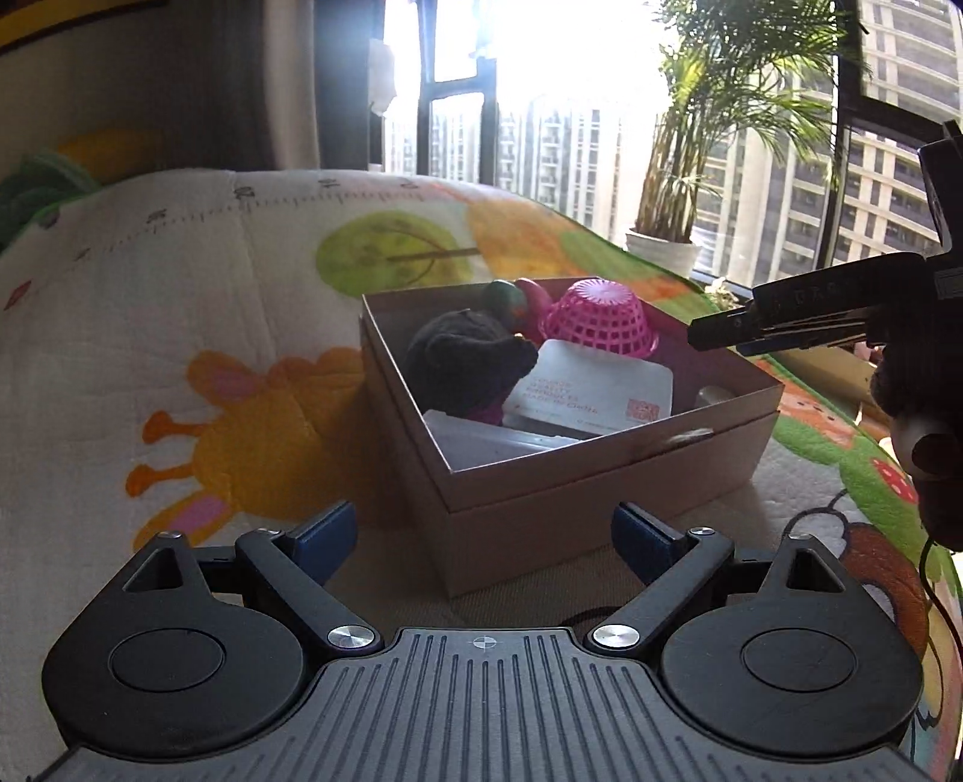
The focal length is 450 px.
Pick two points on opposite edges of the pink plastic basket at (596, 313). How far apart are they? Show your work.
Real span ≈ 6.5 cm
Edge pixels: (553, 304), (648, 324)
Span in pixels = √((648 − 553)² + (324 − 304)²) = 97 px
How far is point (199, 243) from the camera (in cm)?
33.7
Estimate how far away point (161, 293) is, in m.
0.301
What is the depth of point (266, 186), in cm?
40.8
